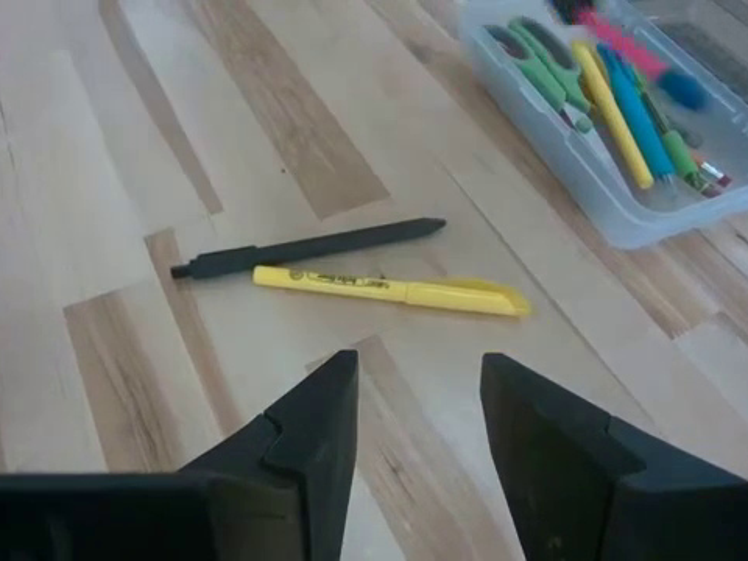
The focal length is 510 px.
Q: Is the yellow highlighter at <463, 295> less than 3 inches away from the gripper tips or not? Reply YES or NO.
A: NO
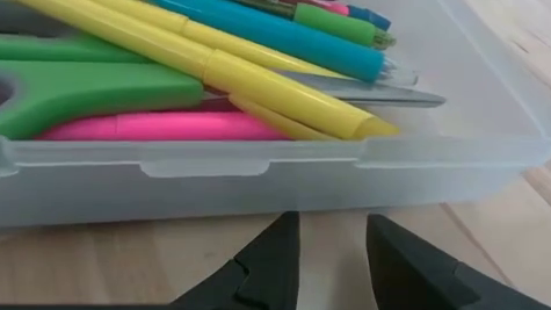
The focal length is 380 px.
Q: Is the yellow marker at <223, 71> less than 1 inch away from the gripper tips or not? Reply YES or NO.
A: NO
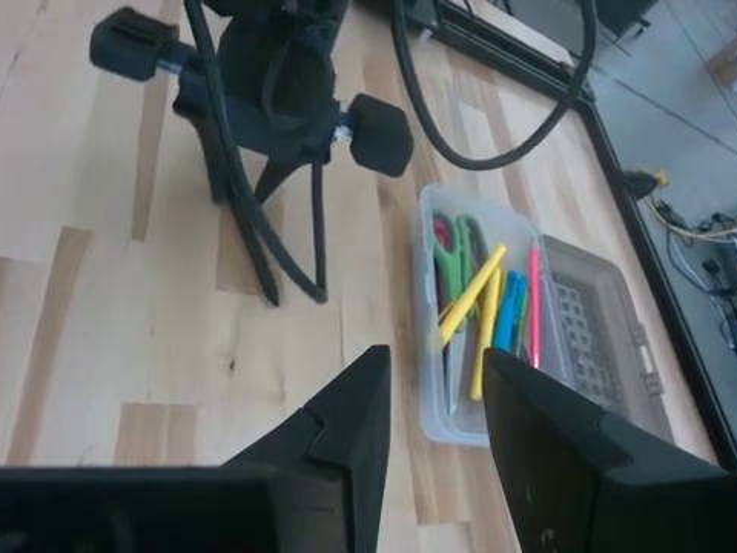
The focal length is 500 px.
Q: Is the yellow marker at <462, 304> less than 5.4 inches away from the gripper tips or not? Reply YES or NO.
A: NO
